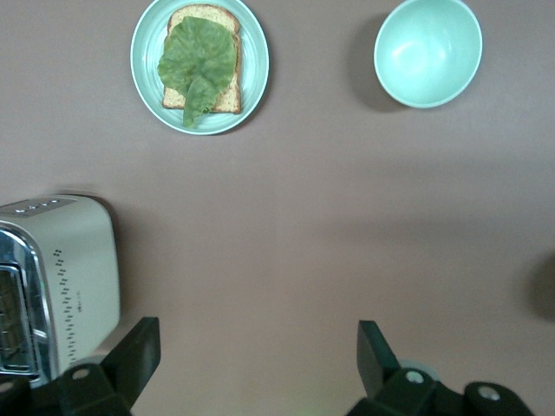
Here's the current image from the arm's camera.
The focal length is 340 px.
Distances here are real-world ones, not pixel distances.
distance the spot at pixel (x=512, y=128) to the spot at pixel (x=219, y=380) ... 648 mm
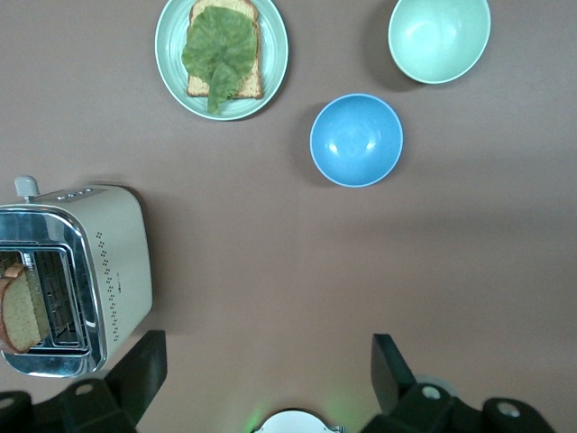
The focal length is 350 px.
distance the spot at pixel (x=390, y=142) to the spot at pixel (x=103, y=262) ... 444 mm
